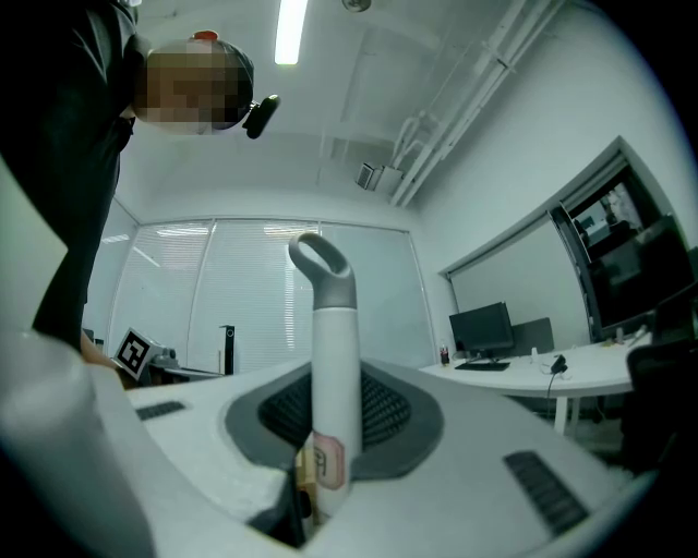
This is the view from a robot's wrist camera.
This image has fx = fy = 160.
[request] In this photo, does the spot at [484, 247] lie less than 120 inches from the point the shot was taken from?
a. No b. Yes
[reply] b
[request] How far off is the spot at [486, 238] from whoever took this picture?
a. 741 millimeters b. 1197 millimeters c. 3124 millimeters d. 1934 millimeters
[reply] b
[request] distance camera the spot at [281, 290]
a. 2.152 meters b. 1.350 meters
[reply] b
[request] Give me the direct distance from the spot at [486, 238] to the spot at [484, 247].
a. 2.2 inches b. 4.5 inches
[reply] b
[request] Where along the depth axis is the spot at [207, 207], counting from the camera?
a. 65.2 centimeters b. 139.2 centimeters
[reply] b
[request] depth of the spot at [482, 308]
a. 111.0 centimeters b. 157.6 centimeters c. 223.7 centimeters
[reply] a
